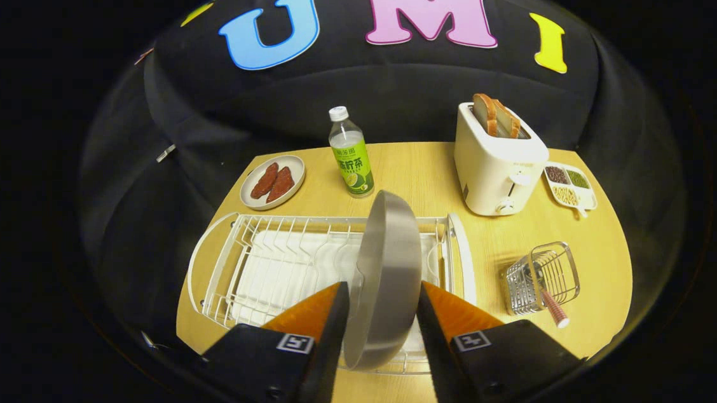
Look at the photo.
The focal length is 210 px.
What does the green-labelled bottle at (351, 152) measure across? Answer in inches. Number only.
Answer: 2.1
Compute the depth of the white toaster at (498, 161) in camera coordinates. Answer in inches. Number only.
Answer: 10.0
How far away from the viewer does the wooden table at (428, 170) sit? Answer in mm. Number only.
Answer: 470
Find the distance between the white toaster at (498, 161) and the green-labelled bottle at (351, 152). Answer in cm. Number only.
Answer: 22.9
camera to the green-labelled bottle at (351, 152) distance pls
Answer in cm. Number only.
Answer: 33.1
